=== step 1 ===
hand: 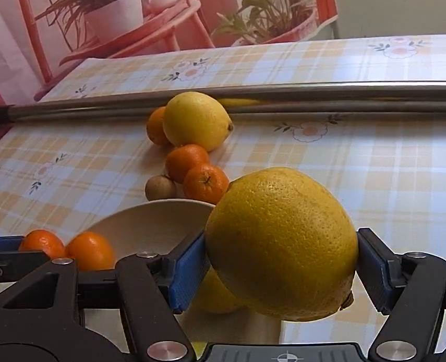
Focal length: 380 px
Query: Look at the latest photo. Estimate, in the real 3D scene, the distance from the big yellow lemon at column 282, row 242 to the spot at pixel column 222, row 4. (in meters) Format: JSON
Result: {"estimate_m": 0.965}
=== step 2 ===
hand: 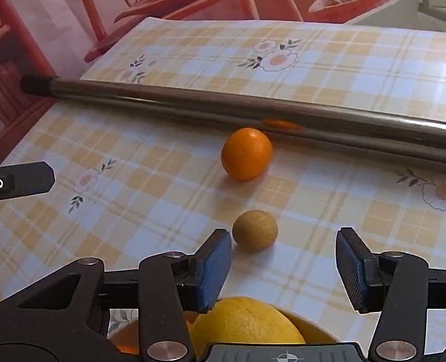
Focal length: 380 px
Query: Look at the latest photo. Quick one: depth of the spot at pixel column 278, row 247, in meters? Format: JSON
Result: {"estimate_m": 0.251}
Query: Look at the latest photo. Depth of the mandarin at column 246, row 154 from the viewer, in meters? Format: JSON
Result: {"estimate_m": 0.278}
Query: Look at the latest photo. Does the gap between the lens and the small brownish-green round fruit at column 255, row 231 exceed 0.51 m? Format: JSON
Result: {"estimate": false}
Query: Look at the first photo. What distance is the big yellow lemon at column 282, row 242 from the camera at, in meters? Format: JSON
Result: {"estimate_m": 0.113}
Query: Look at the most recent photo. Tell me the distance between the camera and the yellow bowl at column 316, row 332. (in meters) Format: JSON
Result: {"estimate_m": 0.179}
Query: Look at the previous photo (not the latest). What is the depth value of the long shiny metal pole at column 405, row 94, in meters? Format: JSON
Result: {"estimate_m": 0.296}
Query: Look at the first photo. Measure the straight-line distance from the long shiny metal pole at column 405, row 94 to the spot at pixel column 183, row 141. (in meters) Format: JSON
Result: {"estimate_m": 0.196}
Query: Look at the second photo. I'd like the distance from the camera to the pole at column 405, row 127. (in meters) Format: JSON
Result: {"estimate_m": 0.237}
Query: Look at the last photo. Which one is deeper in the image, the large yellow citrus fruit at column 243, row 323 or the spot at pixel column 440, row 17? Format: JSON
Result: {"estimate": "spot at pixel column 440, row 17"}
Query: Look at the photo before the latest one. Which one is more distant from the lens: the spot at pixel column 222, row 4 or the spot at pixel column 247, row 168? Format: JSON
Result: {"estimate": "spot at pixel column 222, row 4"}
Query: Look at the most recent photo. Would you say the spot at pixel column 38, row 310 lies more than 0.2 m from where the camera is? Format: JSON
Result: {"estimate": false}
